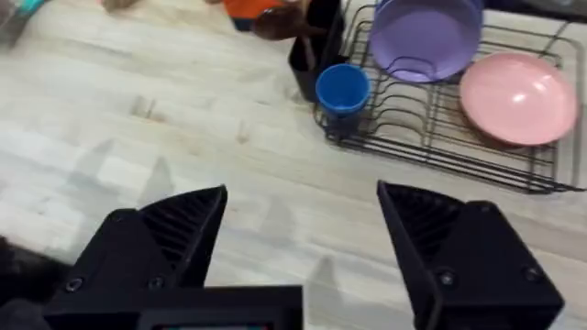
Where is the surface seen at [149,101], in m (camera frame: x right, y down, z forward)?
(-0.296, -0.118, 0.669)

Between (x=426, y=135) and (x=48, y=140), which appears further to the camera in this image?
(x=48, y=140)

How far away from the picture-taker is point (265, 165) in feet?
1.966

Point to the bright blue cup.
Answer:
(342,89)

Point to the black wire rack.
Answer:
(440, 146)

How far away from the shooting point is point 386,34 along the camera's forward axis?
585mm

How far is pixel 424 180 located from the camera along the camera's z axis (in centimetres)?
56.2

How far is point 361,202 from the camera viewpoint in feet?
1.838

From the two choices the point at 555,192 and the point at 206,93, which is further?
the point at 206,93

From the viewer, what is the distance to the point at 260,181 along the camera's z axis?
0.590m

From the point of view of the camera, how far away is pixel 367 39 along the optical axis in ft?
2.200

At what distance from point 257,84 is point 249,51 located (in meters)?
0.083

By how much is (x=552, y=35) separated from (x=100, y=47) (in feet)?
3.023

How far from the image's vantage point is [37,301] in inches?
21.49

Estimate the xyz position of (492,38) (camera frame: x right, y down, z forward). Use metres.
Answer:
(0.377, -0.237, 0.648)

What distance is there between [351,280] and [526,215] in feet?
0.965

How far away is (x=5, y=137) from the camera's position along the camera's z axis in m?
0.671

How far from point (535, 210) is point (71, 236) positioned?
77.7cm
